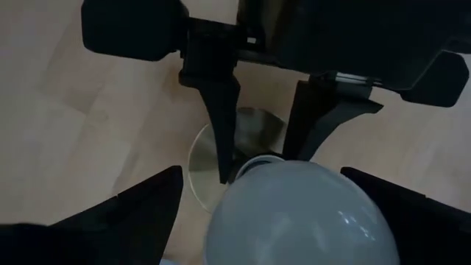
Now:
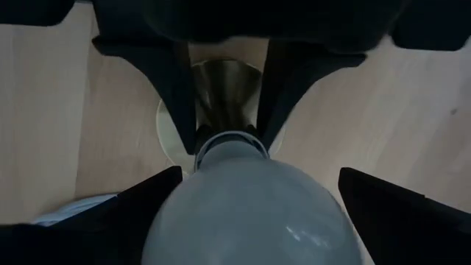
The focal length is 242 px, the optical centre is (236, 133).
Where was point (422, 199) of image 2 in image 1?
on the gripper
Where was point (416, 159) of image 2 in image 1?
out of view
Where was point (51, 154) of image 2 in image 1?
hidden
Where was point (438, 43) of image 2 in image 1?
moved
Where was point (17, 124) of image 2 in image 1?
[41, 217]
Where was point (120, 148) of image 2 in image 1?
hidden
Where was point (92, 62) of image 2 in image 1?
[123, 176]
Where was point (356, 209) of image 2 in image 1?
on the gripper
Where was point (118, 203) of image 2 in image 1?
on the gripper
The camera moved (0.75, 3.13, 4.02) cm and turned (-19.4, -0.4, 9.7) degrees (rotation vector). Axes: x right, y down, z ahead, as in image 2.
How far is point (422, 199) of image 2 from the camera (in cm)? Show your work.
In image 1: it moves with the camera, so can't triangulate
Estimated depth ≈ 7.4 cm
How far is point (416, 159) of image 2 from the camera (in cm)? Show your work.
In image 1: out of view, so can't triangulate
Estimated depth ≈ 23.2 cm
